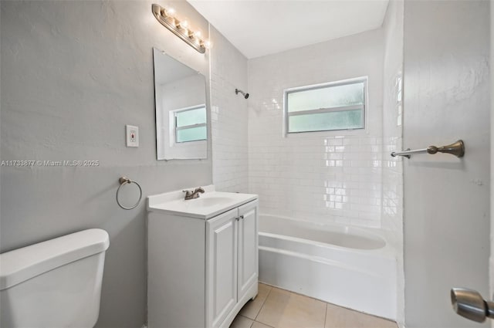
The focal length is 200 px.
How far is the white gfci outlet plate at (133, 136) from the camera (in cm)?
126.0
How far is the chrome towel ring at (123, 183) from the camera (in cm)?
120.8
